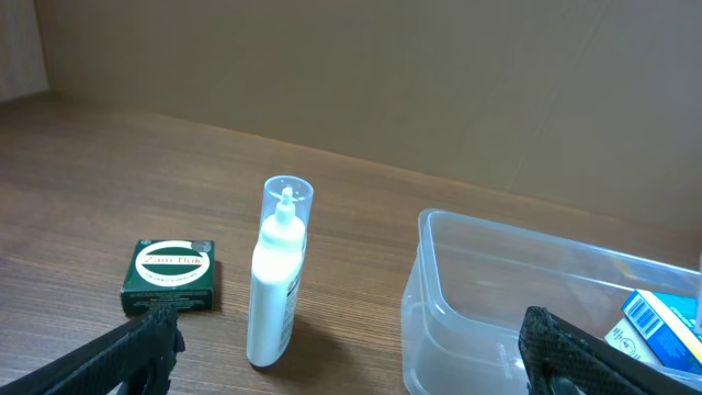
### Verify: TCP axis passes within 1.5 inches of the bottle.
no

### camera to the bottle distance pls
Use inches. Just the number.
8.4

### From the tips of the fingers, how far is it to the dark green box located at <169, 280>, in inches? Just the number.
9.0

### Quick check: fingertips to the container located at <494, 269>, along the approach axis, how far, in inches? Just the number.
7.7

